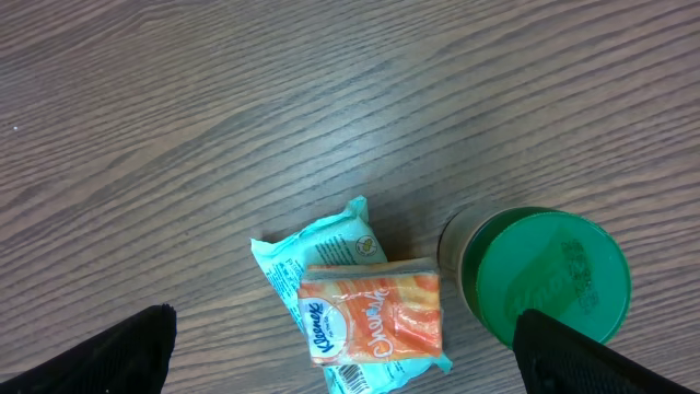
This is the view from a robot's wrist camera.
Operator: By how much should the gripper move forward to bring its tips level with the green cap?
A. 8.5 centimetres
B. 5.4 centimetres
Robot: B
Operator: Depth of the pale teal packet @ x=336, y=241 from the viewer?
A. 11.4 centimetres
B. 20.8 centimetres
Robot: B
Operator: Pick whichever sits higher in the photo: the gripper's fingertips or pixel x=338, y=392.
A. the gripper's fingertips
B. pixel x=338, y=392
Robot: A
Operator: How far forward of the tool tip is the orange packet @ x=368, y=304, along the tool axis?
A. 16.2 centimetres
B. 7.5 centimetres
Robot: B
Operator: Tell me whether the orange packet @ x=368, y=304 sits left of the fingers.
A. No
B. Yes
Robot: A
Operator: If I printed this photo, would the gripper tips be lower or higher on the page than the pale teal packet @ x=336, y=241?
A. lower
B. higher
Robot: A
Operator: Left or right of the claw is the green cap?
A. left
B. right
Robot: B
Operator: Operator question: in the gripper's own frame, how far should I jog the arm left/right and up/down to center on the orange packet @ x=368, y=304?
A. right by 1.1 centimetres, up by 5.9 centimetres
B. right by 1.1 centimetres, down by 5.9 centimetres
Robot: B
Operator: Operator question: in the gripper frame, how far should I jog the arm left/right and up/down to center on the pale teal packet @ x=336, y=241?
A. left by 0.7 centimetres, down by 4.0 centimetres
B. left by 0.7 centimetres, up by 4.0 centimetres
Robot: A
